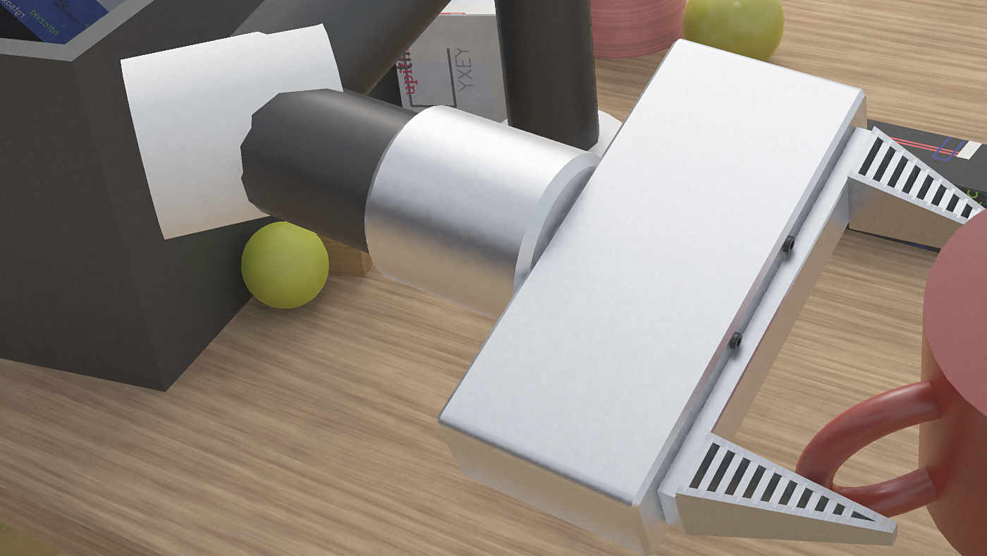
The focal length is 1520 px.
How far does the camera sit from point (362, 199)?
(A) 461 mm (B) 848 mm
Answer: A
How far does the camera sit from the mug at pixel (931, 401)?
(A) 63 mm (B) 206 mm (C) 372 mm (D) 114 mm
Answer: C
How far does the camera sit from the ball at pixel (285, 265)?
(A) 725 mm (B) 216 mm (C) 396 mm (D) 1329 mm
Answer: A
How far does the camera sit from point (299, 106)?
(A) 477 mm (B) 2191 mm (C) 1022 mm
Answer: A
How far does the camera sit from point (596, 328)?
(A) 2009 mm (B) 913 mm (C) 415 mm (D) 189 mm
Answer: C
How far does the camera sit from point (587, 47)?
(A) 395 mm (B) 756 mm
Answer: B
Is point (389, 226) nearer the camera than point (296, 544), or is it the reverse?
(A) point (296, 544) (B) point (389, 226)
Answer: B
